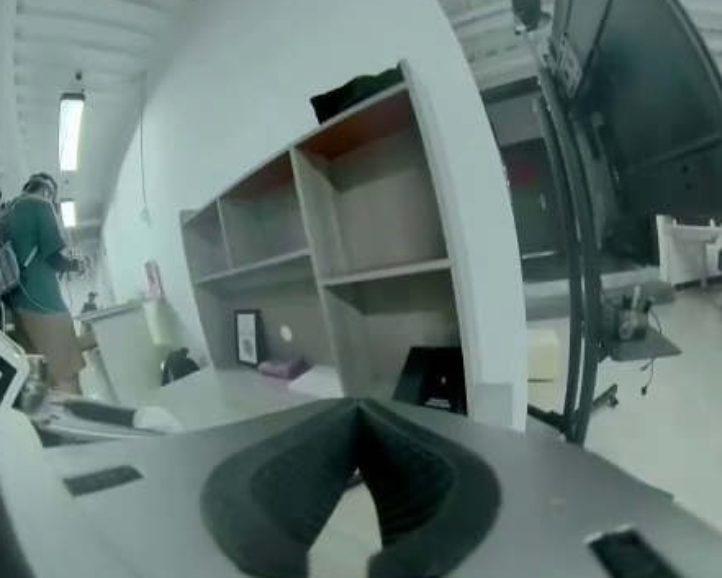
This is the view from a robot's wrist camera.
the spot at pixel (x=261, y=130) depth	62 centimetres
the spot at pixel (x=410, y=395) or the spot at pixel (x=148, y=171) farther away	the spot at pixel (x=148, y=171)
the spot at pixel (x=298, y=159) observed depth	44 centimetres
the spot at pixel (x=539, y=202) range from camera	273 centimetres
